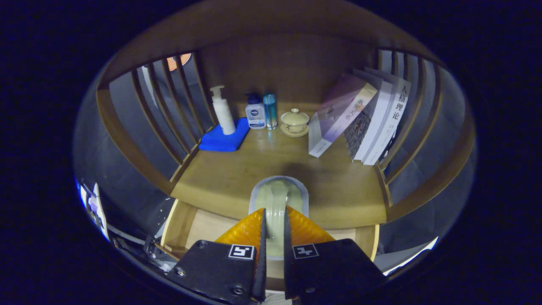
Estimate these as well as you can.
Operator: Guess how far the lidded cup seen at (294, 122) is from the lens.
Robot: It's about 36 centimetres away.
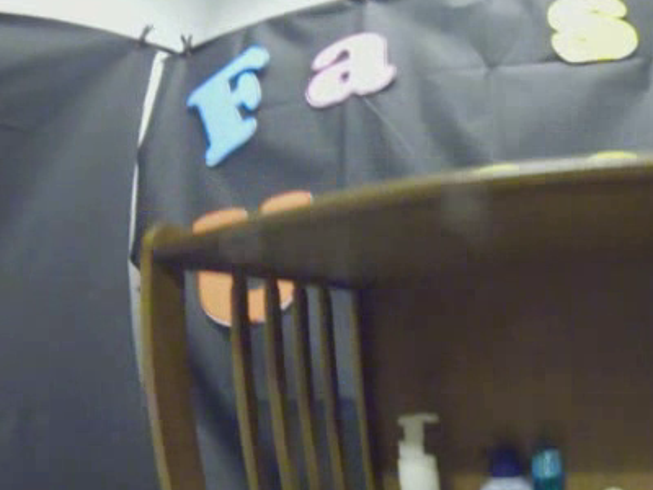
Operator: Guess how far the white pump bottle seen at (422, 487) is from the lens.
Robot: It's about 50 centimetres away.
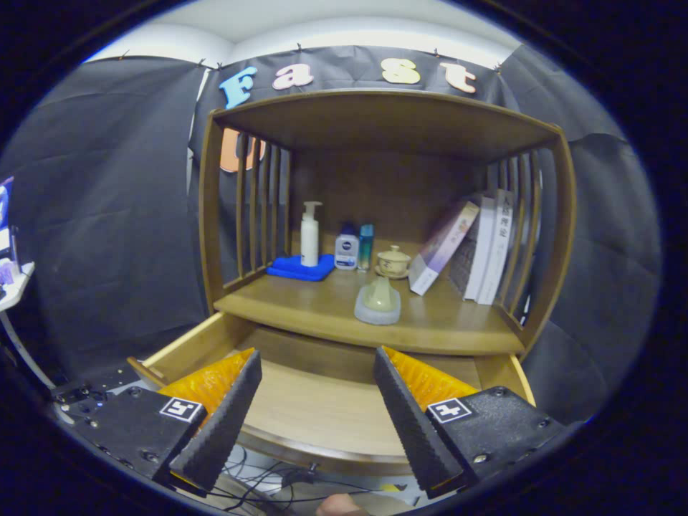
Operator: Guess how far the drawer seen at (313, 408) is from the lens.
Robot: It's about 27 centimetres away.
